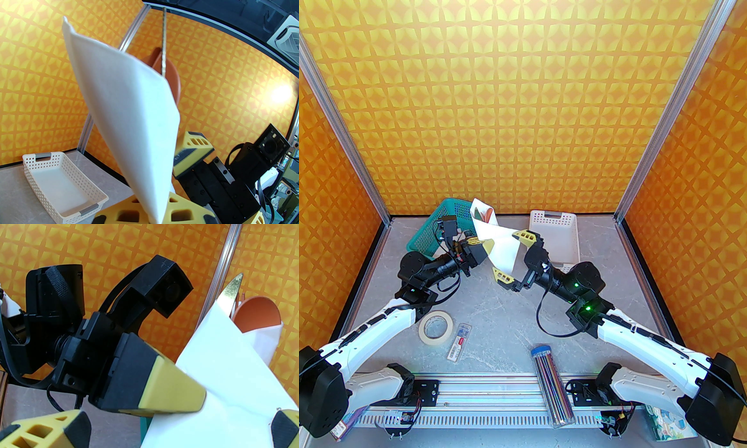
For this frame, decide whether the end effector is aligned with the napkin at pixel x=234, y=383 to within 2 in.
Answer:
yes
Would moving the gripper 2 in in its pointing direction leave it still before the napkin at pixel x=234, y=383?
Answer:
no
